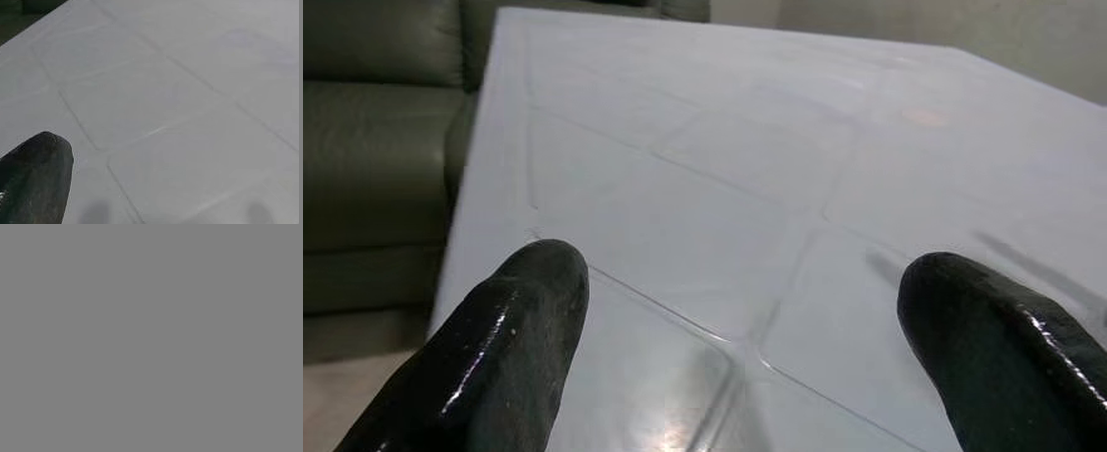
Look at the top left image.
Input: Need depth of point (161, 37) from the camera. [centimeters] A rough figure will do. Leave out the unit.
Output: 43
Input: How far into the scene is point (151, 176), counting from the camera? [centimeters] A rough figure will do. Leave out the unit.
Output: 23
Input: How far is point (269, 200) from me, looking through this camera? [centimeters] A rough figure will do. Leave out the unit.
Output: 21
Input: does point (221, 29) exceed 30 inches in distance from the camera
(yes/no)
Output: no
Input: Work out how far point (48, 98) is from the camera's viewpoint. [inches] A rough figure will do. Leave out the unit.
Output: 12
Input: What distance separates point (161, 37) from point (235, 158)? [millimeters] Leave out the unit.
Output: 219
